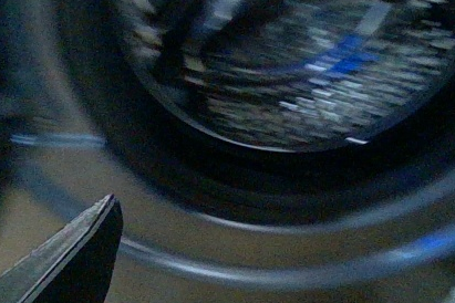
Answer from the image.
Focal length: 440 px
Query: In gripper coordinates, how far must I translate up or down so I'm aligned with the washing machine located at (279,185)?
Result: down by 20.1 centimeters
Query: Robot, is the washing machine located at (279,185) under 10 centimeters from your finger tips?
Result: nope
